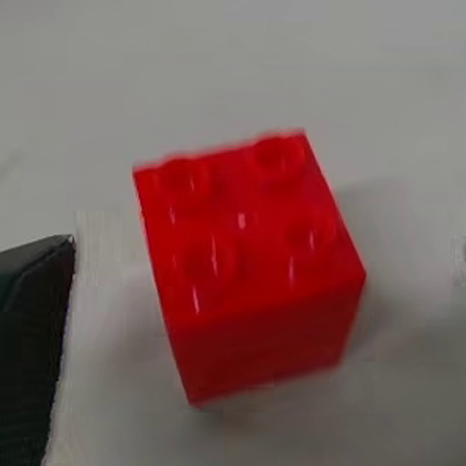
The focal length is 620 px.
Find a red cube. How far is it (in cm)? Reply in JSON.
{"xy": [260, 273], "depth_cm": 9.9}
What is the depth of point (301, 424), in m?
0.115
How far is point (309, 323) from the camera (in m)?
0.105
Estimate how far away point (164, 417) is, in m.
0.114
